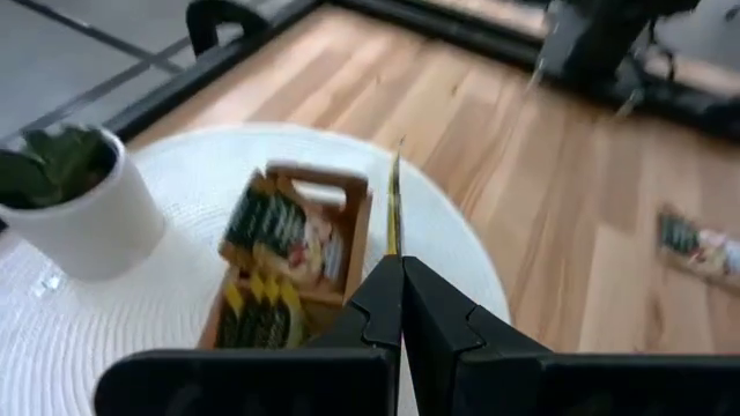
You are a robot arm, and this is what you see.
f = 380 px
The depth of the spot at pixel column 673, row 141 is 413 mm.
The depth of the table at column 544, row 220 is 328 mm.
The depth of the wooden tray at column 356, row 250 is 237 mm.
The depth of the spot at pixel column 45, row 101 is 1542 mm.
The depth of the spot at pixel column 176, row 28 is 1952 mm.
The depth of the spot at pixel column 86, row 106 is 1540 mm.
